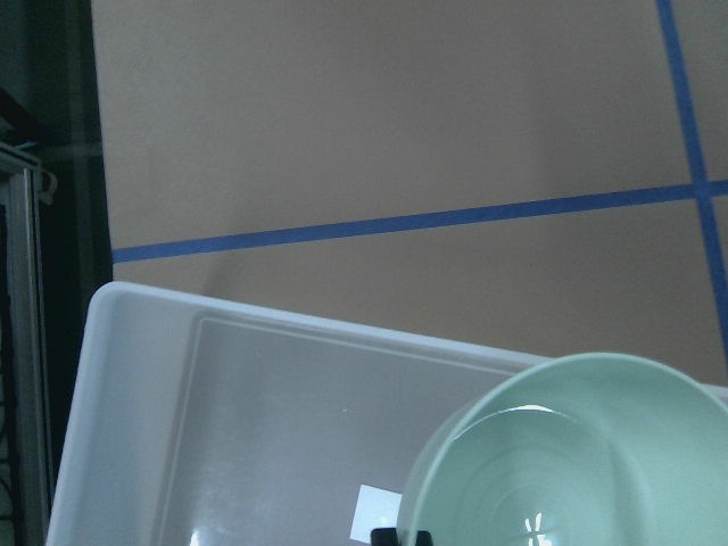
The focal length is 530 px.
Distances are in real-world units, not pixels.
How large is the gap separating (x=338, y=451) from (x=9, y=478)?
1.097 m

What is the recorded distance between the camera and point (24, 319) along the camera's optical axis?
3.708 feet

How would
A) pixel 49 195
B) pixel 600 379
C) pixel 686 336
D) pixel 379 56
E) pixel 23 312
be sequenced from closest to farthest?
pixel 600 379
pixel 686 336
pixel 379 56
pixel 23 312
pixel 49 195

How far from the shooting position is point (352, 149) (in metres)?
0.365

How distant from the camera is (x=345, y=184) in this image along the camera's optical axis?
1.190 feet

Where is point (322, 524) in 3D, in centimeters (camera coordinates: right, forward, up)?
(-2.7, 33.9, -16.0)

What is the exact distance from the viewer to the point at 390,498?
33.8 cm

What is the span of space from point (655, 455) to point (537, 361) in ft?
0.182

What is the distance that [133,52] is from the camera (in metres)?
0.385

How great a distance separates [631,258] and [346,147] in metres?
0.202

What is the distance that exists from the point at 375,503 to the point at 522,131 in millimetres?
263

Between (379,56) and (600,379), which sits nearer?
(600,379)

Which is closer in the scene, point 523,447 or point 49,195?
point 523,447

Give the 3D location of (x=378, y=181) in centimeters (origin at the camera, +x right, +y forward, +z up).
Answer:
(0.9, 36.1, 6.5)

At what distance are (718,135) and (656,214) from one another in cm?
6.7

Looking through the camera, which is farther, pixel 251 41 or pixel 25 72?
pixel 25 72

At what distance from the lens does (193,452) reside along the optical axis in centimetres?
35.1

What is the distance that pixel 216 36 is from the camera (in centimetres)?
38.1

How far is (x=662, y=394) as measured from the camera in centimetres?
19.3

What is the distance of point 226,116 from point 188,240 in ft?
0.302

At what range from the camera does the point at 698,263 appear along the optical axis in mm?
339

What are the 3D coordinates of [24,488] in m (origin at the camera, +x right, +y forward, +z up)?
(-0.710, 1.099, -0.444)

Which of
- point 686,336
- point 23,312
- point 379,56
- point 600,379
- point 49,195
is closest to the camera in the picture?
point 600,379
